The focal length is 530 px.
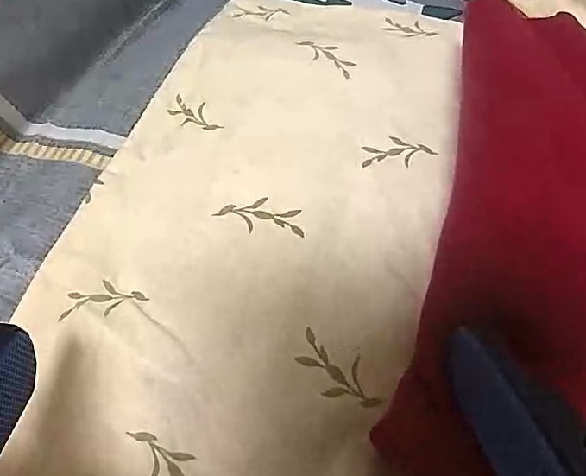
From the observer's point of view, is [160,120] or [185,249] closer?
[185,249]

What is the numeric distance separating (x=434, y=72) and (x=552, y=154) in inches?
2.62

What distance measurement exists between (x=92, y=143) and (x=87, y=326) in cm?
7.5

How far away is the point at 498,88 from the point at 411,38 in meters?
0.064

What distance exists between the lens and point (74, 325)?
135mm

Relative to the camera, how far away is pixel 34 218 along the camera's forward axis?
0.160 metres

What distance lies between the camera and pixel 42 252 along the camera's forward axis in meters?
0.152

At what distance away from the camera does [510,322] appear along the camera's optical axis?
0.399ft

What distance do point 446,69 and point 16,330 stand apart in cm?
17.4

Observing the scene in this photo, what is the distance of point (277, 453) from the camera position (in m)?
0.117

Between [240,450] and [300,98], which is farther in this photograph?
[300,98]

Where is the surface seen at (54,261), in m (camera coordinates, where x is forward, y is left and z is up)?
(0.149, 0.071, -0.008)

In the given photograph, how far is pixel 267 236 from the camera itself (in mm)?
151

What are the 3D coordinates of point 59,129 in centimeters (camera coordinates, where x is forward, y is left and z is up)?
(18.2, 8.7, 4.0)

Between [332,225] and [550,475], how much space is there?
95mm

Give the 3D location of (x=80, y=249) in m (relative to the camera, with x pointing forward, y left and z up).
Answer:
(0.151, 0.063, -0.004)

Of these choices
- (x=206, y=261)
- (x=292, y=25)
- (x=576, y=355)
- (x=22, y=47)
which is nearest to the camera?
(x=576, y=355)

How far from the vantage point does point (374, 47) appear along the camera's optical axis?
0.200m

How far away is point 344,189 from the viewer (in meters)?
0.159

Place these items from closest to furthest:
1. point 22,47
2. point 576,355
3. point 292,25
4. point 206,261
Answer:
point 576,355, point 206,261, point 22,47, point 292,25

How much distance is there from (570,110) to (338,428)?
0.127 meters

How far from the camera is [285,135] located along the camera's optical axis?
173mm

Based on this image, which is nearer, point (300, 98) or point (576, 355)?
point (576, 355)
